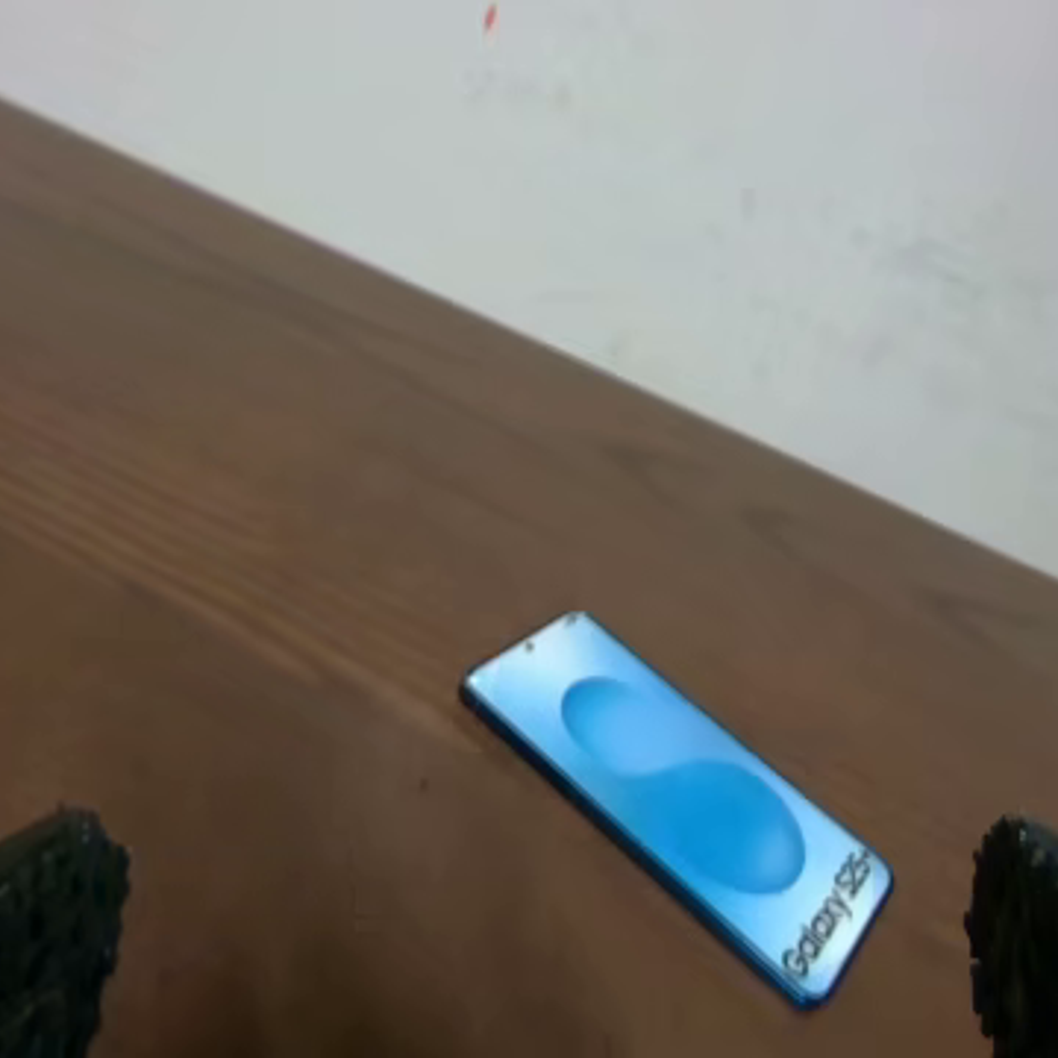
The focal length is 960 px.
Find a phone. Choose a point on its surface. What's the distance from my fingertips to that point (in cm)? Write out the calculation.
Where the fingertips would meet: pixel (544, 868), depth: about 9.5 cm
Phone: pixel (786, 883), depth: about 31.9 cm
Forward = object depth - fingertip depth = 31.9 - 9.5 = 22.4 cm
Right of the fingertips: about 7.9 cm
Down from the fingertips: about 8.4 cm
Total distance = sqrt(forward^2 + right^2 + down^2) = sqrt(22.4^2 + 7.9^2 + 8.4^2) = 25.2 cm
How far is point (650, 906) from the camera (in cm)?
30.1
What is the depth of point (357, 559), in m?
0.384
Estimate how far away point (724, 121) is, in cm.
53.6
